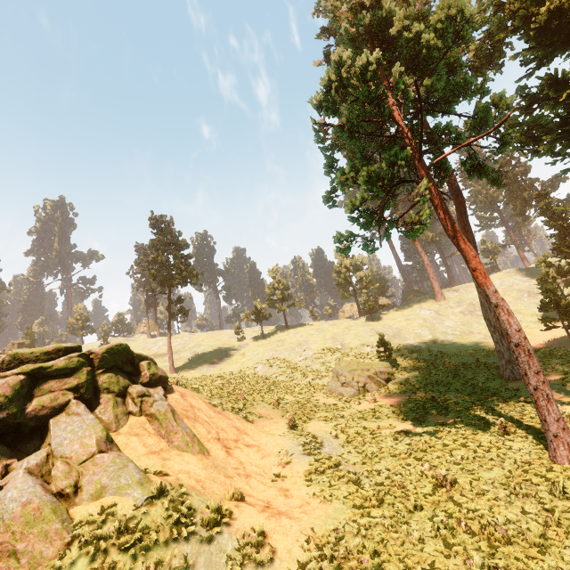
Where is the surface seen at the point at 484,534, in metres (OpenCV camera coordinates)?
(5.62, 7.02, 8.01)

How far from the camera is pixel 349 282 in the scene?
198 ft

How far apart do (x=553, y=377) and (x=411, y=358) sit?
1206cm

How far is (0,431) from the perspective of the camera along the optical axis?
982 cm

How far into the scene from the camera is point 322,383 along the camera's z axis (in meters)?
28.4

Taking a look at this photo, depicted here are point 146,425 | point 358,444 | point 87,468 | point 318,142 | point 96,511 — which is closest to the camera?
point 96,511

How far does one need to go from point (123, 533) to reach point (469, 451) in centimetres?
1354

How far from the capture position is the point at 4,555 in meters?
7.02

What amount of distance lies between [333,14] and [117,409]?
28.3m

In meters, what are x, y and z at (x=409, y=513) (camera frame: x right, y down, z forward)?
(4.00, 7.35, 9.17)

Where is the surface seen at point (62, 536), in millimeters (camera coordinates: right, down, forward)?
(-5720, 6476, 7336)

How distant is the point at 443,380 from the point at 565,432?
489 inches

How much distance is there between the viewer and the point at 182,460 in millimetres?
11211

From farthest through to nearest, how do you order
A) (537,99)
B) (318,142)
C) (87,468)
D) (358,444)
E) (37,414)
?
(537,99) → (318,142) → (358,444) → (37,414) → (87,468)

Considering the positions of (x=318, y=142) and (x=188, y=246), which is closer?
(x=318, y=142)

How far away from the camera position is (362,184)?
1367 centimetres

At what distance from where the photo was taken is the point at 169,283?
40.4 m

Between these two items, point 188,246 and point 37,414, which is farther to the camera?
point 188,246

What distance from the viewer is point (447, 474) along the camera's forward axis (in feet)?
37.1

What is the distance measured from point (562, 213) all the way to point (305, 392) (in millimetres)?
39371

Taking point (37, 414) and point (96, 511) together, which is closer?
point (96, 511)

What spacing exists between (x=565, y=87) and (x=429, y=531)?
902 inches

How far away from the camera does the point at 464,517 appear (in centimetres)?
877
